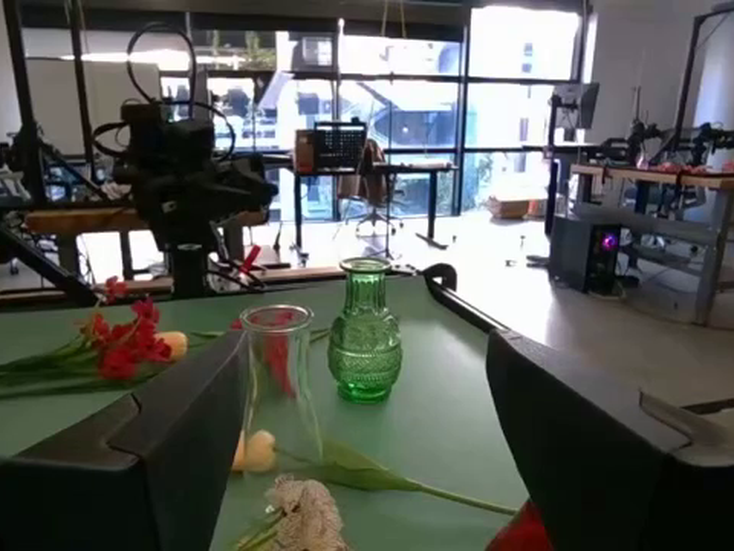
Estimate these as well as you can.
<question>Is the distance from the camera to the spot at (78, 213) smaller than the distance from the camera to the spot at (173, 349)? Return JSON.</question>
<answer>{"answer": false}</answer>
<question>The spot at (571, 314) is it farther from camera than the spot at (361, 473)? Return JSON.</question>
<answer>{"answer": true}</answer>
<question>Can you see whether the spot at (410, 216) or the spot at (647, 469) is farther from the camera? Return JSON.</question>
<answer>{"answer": "spot at (410, 216)"}</answer>
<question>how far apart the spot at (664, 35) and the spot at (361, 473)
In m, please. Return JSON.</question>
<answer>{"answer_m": 4.98}</answer>
